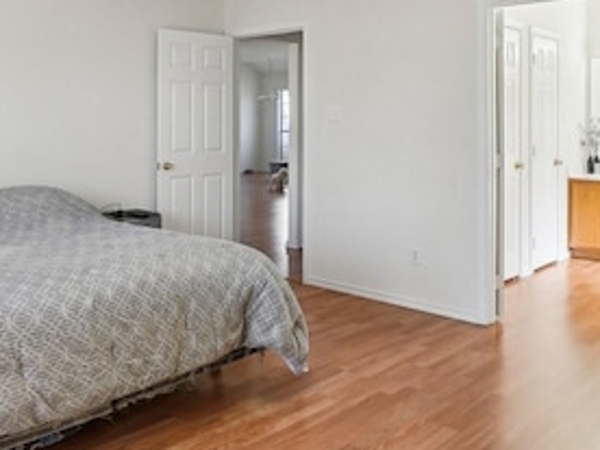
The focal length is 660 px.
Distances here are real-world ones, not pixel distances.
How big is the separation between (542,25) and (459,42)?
5.91 feet

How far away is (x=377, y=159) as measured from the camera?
483 cm

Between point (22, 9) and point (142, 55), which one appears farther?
point (142, 55)

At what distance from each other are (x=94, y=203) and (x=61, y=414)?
260cm

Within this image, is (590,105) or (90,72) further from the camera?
(590,105)

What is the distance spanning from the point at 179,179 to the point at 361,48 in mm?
1744

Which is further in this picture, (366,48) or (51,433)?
(366,48)

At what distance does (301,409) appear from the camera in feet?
9.97

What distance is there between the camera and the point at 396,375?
11.5ft

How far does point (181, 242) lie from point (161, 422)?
0.84m

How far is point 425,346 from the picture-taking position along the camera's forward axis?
3967mm

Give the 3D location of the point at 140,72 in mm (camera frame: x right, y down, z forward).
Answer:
(-1244, -1181, 4917)

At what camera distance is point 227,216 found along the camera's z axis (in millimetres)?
5663

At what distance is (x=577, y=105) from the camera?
654cm

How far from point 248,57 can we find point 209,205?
24.6 feet

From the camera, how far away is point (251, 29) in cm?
540

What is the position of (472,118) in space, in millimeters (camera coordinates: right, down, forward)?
(1078, -694, 4312)

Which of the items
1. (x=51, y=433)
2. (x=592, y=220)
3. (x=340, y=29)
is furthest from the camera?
(x=592, y=220)

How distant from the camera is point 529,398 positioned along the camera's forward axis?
329 centimetres

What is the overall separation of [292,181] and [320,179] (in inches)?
53.6

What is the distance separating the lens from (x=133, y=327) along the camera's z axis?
2602mm

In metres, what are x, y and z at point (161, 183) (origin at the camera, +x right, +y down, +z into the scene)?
(-1.10, -0.33, 5.12)

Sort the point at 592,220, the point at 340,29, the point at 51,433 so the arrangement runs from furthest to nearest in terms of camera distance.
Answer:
the point at 592,220, the point at 340,29, the point at 51,433
